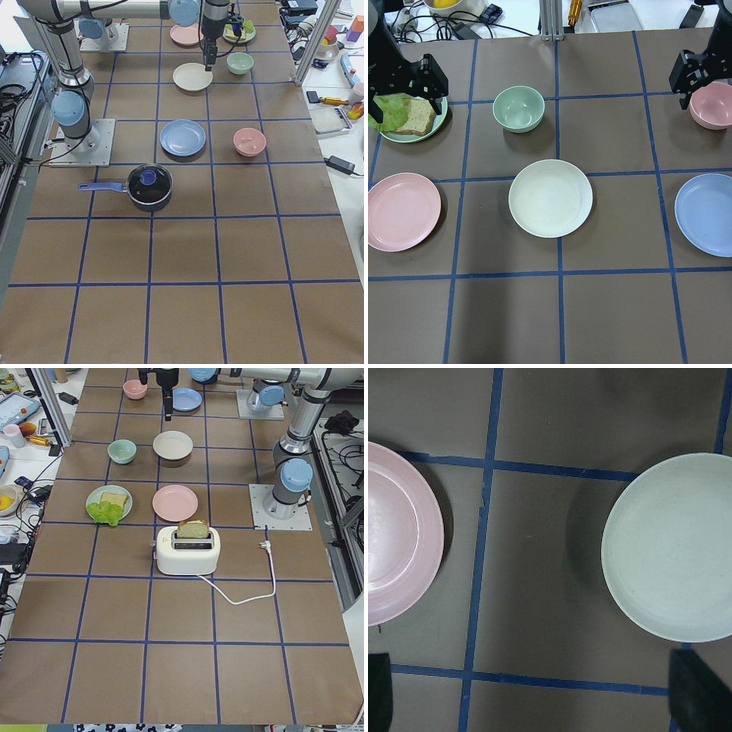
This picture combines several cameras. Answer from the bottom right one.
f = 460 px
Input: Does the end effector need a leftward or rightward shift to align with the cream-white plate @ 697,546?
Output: right
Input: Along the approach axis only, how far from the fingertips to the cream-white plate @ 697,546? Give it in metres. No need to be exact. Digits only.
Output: 0.33
